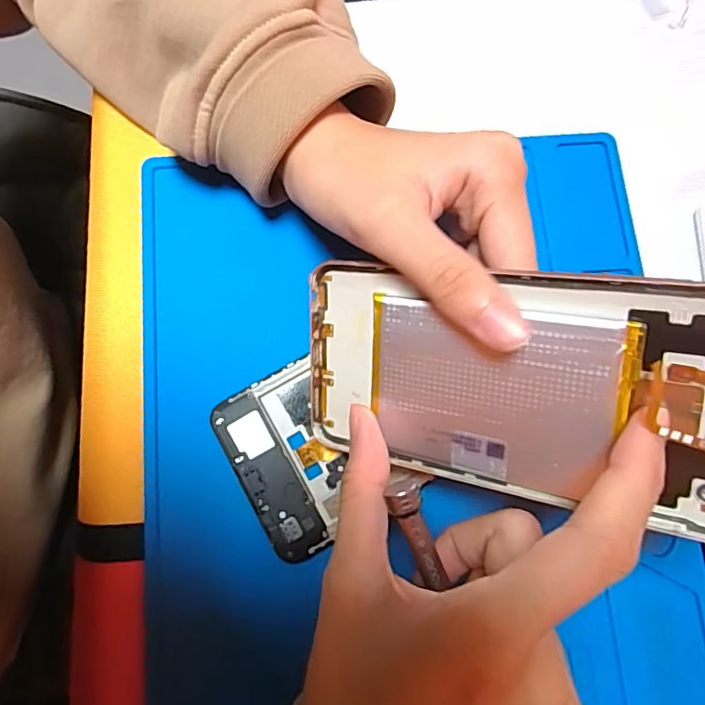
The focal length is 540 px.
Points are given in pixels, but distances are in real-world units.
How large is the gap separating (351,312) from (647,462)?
4.01 inches

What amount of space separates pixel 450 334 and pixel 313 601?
0.12 meters

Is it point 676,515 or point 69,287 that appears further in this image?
point 69,287

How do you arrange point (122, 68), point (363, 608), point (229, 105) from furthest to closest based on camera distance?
point (122, 68) → point (229, 105) → point (363, 608)

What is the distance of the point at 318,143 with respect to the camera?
0.20 m

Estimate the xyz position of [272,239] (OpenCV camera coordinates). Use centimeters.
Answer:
(-3.9, -5.4, 24.1)

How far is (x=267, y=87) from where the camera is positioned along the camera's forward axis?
191 millimetres

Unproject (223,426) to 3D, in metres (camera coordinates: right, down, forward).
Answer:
(-0.056, 0.030, 0.225)

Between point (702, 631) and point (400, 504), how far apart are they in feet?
0.50

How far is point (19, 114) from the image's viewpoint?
411mm

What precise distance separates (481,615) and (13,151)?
488 millimetres

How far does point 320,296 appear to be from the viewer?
0.674ft

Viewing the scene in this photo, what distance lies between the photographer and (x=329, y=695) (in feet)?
0.56

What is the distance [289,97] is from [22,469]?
12.40 inches

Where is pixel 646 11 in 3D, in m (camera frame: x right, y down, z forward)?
(0.148, -0.177, 0.279)

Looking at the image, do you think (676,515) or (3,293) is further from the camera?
(3,293)

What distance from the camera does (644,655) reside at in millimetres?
242

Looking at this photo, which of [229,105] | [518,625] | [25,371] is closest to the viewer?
[518,625]

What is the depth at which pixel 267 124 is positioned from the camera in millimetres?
193

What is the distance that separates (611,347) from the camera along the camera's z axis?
166mm

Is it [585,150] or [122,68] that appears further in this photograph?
[585,150]

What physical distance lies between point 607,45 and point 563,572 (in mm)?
261

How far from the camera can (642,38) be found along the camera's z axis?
279 mm
